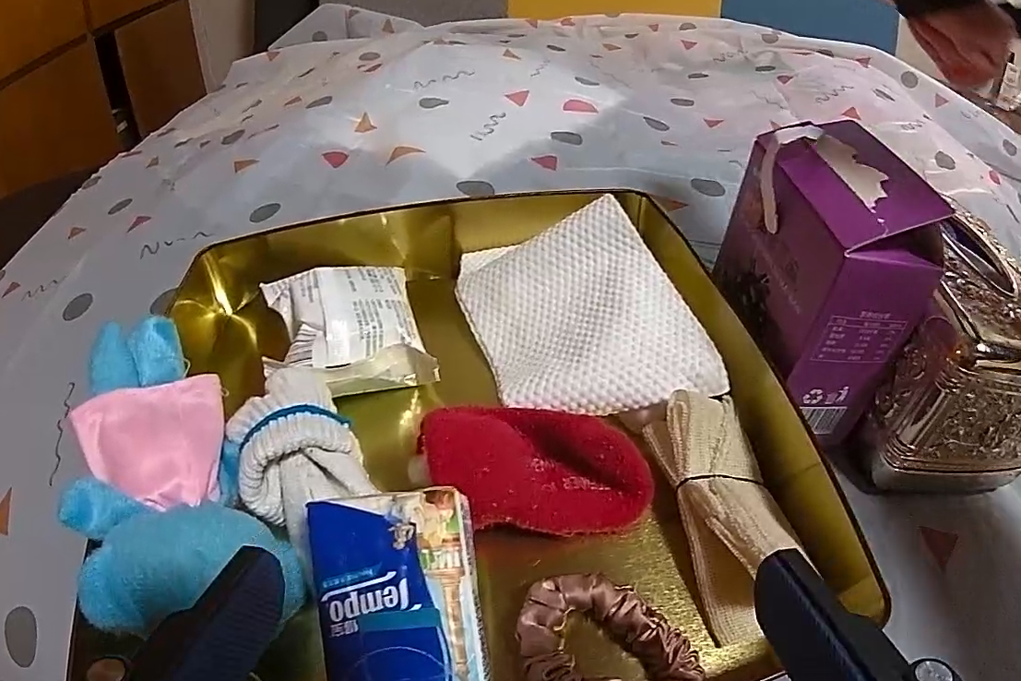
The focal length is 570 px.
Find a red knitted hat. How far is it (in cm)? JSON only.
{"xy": [534, 470], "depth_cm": 22.5}
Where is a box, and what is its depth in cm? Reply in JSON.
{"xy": [832, 248], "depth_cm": 18.8}
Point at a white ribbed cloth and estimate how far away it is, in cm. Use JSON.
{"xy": [299, 457], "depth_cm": 21.2}
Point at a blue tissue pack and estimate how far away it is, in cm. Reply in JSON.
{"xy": [391, 556], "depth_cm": 17.3}
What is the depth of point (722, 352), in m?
0.260
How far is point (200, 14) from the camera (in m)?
1.104
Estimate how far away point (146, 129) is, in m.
1.031
